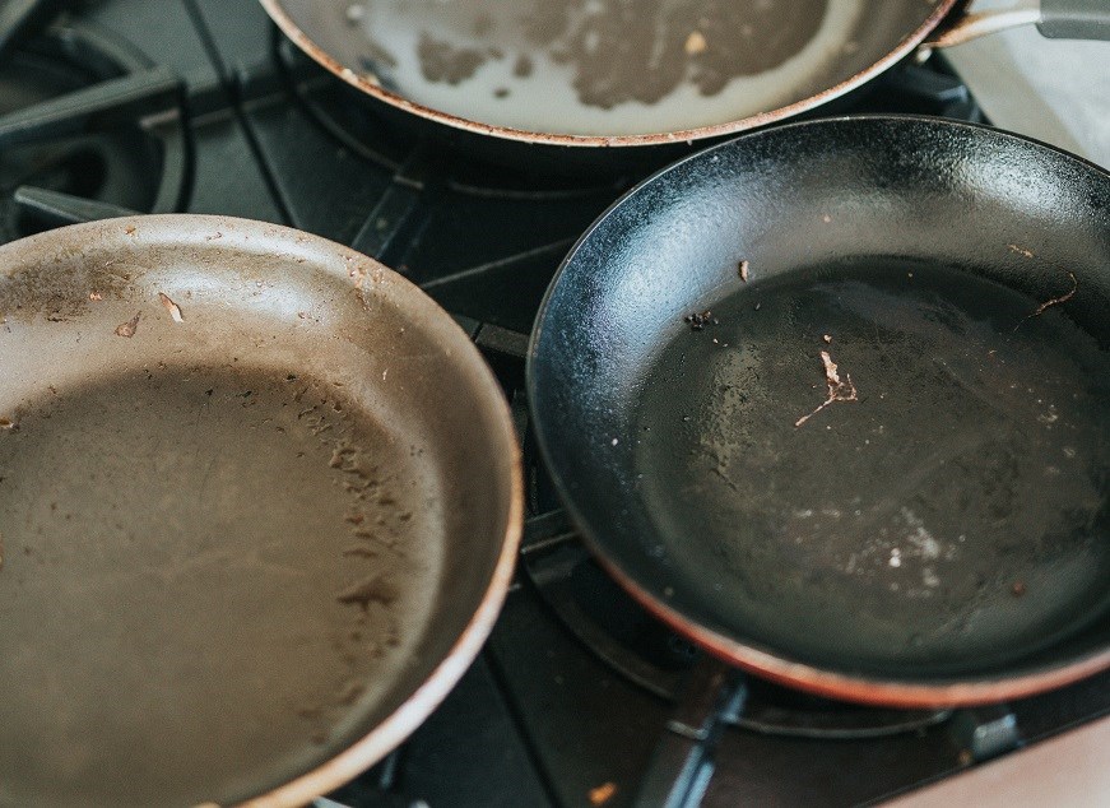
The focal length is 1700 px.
How far is the food crumb at (834, 388) from me, looking through this camera, in centimetres? Leave out the unit.
65.7
